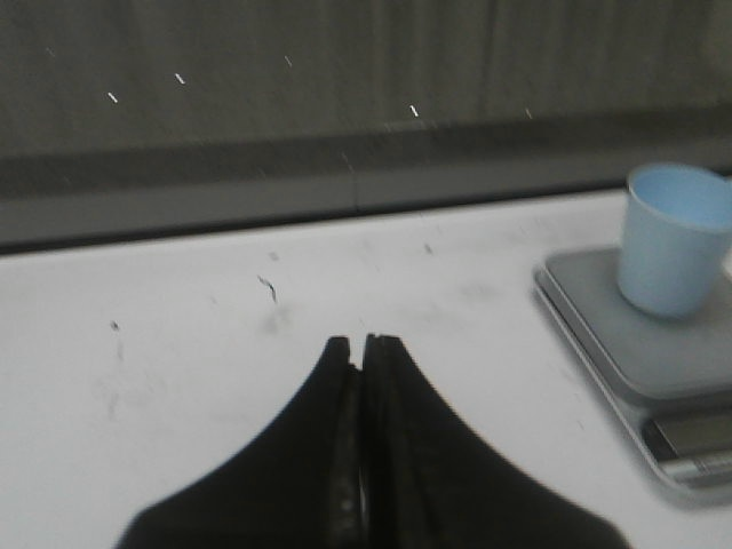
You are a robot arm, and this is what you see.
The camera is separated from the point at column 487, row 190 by 59.7 centimeters.
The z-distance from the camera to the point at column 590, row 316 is 40.7 centimeters.
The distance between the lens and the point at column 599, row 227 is 56.6 centimeters.
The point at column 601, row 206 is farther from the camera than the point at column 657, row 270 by 21.3 centimeters.
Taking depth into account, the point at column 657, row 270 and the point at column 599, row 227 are 19.0 centimeters apart.
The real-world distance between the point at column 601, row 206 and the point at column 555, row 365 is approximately 24.7 centimeters.
